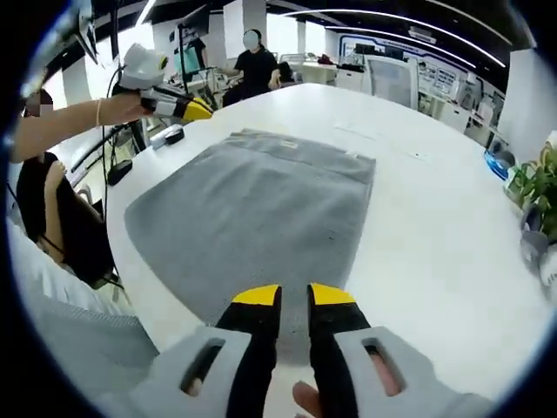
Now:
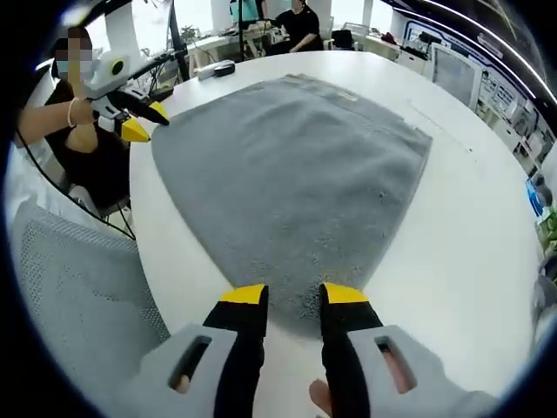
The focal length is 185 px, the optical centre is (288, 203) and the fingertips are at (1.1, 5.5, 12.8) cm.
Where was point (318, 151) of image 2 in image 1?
[271, 209]
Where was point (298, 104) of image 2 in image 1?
[245, 166]
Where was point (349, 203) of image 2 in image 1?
[304, 250]
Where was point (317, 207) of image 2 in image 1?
[277, 260]
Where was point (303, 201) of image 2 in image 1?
[264, 257]
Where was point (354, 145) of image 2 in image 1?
[301, 195]
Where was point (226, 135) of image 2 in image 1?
[189, 211]
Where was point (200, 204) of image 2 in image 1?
[182, 278]
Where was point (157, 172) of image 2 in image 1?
[139, 253]
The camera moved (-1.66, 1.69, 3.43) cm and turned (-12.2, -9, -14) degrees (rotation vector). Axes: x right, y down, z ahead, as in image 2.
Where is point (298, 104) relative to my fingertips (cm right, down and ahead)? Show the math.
In image 1: (245, 166)
Lens distortion: too large to triangulate
Depth ≈ 27.4 cm
Right of the camera ≈ 1.7 cm
Down from the camera ≈ -16.4 cm
Offset = (right, down, depth) - fingertips = (1.7, -16.4, 27.4) - (1.1, 5.5, 12.8) = (0.6, -21.9, 14.6) cm
Would closing now pinch that exact spot? no
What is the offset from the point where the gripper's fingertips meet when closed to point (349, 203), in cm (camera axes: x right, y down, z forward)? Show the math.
In image 1: (304, 250)
Lens distortion: too large to triangulate
Depth ≈ 17.2 cm
Right of the camera ≈ 5.9 cm
Down from the camera ≈ -0.1 cm
Offset = (right, down, depth) - fingertips = (5.9, -0.1, 17.2) - (1.1, 5.5, 12.8) = (4.8, -5.6, 4.4) cm
Would closing now pinch that exact spot? no
